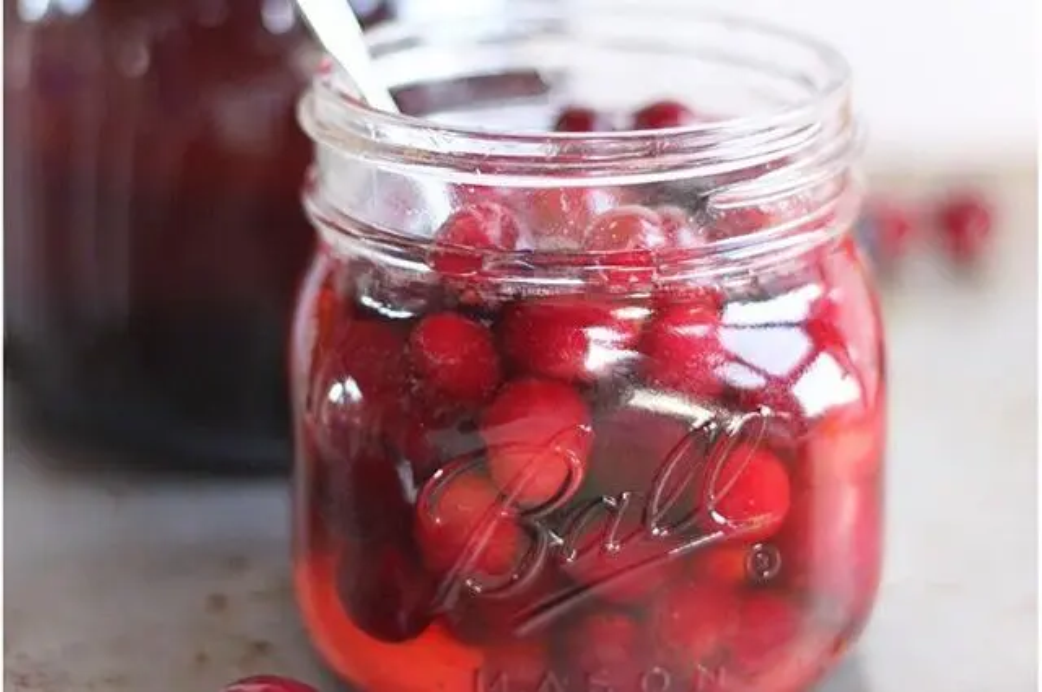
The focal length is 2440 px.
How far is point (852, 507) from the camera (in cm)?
37.2
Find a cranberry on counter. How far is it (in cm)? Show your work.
Position in the image: (966, 225)
Edge pixels: (964, 191), (966, 262)
Size in the image = √((966 − 964)² + (262 − 191)²) = 71 px
Real size ≈ 1.5 cm
Depth = focal length × real size / size in the image = 2440 × 1.5 / 71 = 51.5 cm
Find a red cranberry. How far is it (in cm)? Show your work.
Position in the image: (572, 336)
Edge pixels: (502, 339), (639, 334)
Size in the image = √((639 − 502)² + (339 − 334)²) = 137 px
Real size ≈ 2.0 cm
Depth = focal length × real size / size in the image = 2440 × 2.0 / 137 = 35.6 cm
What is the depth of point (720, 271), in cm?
36.2
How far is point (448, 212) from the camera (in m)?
0.364
